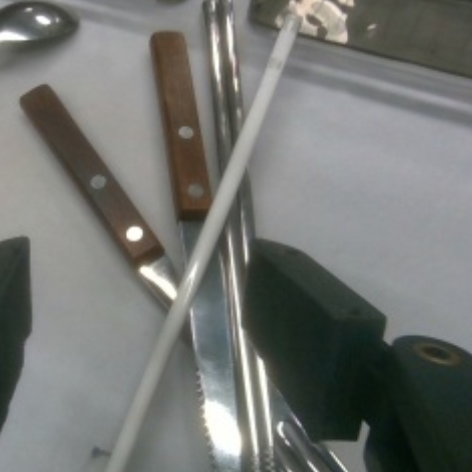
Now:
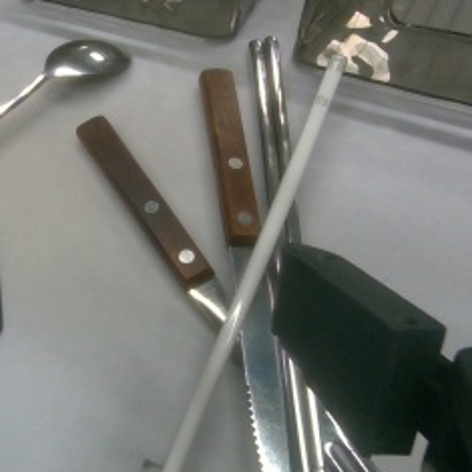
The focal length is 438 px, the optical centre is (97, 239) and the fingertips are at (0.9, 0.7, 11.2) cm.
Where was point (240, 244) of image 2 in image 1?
[190, 218]
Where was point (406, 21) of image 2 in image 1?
out of view
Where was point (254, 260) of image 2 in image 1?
[203, 234]
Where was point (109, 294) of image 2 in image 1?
[55, 276]
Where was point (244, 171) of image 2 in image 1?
[195, 141]
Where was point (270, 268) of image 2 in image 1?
[222, 242]
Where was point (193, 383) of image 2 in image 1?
[142, 364]
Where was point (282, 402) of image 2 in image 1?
[232, 383]
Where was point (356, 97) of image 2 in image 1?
[311, 60]
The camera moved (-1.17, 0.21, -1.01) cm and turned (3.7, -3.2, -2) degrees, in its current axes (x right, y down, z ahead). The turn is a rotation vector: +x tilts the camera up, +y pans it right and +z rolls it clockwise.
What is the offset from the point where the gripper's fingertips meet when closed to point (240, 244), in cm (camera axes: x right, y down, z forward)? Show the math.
Same point in image 1: (190, 218)
Lens distortion: small
With the camera's turn undone = (190, 218) rotated by (-3.7, 3.2, 2) degrees = (216, 250)
Disparity in x = 216 - 240 = -24 px
Pixels from centre = 216 - 97 = 119 px
Depth = (focal length * move right - pixels from centre * move ahead) / disparity = (438 * (-1.17) - 119 * (-1.01)) / (-24) = (-512.46 - (-120.19)) / (-24) = -392.27 / (-24) = 16.3 cm
Right of the camera = (x - centre x) * depth / focal length = (240 - 97) * 16.3 / 438 = 5.3 cm
Down from the camera = (y - centre y) * depth / focal length = (244 - 239) * 16.3 / 438 = 0.2 cm
From the fingertips = (right, down, depth) - fingertips = (5.3, 0.2, 16.3) - (0.9, 0.7, 11.2) = (4.4, -0.5, 5.1) cm
Between the fingers? no
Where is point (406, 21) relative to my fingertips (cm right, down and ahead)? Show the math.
Same point in image 1: out of view, so can't triangulate
Depth by eye ≈ 17.6 cm
Right of the camera ≈ 12.5 cm
Down from the camera ≈ -8.9 cm
From the fingertips = (right, down, depth) - fingertips = (12.5, -8.9, 17.6) - (0.9, 0.7, 11.2) = (11.6, -9.6, 6.4) cm
Between the fingers? no
